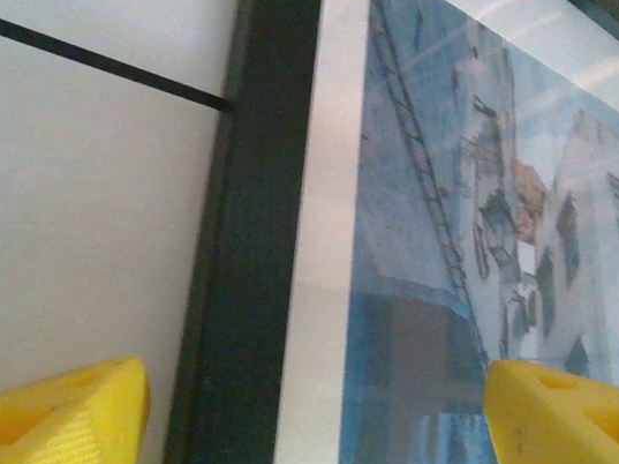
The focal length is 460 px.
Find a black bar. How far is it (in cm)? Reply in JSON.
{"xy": [221, 440], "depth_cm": 10.1}
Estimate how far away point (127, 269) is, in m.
0.105
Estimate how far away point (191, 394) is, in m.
0.101
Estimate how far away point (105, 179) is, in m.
0.107
